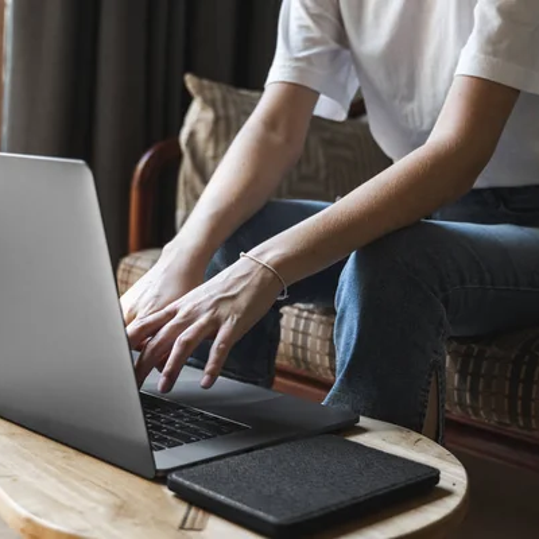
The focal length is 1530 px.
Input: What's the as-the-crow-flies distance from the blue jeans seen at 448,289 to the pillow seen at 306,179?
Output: It's about 1.04 m.
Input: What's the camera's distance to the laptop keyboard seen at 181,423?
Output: The depth is 1.64 m.
